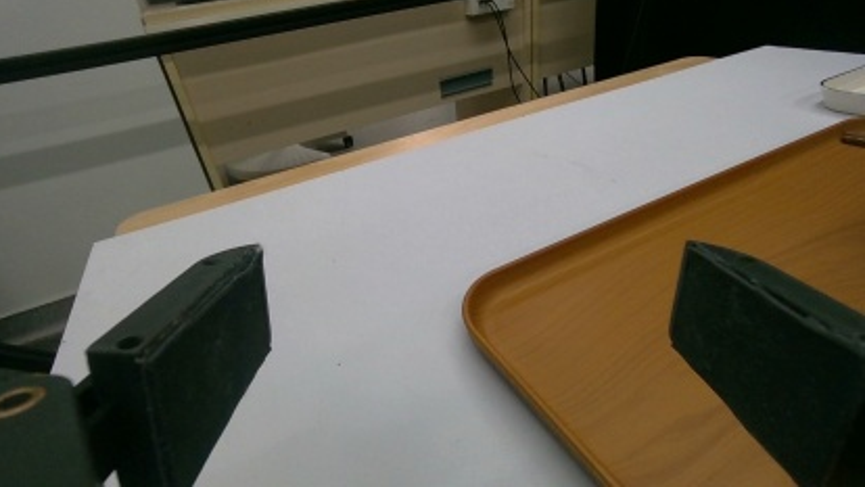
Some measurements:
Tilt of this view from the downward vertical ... 58 degrees
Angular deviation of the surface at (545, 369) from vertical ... 90 degrees
